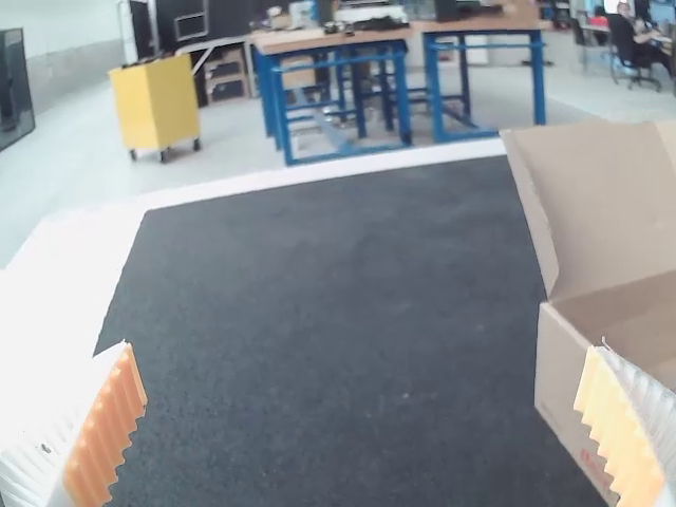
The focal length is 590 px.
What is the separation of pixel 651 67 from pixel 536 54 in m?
3.042

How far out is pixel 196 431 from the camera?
0.420 meters

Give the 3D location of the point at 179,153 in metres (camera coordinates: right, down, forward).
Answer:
(-1.529, -0.910, 4.528)

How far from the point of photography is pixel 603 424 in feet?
0.367

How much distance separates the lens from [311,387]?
465mm

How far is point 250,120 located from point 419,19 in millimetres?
2674

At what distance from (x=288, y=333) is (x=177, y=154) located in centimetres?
429.7

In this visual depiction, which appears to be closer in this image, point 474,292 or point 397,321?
point 397,321

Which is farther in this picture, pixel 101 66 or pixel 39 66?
pixel 101 66

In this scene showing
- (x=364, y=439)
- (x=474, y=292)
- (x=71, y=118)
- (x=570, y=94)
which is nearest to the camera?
(x=364, y=439)

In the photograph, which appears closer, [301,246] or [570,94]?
[301,246]

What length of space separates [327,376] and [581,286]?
0.718 ft

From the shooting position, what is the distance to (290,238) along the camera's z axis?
75.9cm

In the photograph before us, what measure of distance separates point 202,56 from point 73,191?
2.916 metres

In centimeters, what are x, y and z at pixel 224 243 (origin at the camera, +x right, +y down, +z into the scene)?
(-18.8, -2.8, 76.5)

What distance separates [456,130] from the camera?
12.770 feet

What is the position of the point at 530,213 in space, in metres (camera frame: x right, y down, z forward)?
(0.105, -0.032, 0.354)

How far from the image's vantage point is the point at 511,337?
503 mm

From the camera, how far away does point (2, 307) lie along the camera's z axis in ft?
2.110

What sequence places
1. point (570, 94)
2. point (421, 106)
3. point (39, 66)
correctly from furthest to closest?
point (39, 66), point (570, 94), point (421, 106)

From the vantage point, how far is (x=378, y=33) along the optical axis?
109.81 inches

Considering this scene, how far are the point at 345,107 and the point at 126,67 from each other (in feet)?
6.163

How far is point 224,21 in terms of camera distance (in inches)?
236.27
